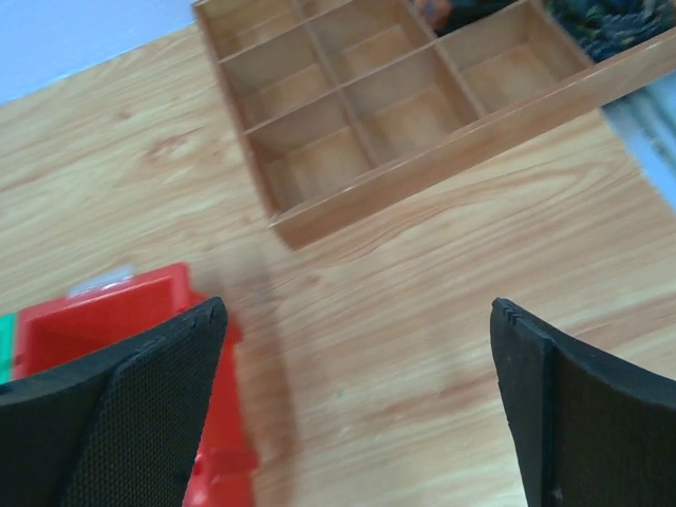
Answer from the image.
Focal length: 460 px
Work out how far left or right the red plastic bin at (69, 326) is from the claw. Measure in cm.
left: 20.3 cm

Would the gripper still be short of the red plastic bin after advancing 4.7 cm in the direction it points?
yep

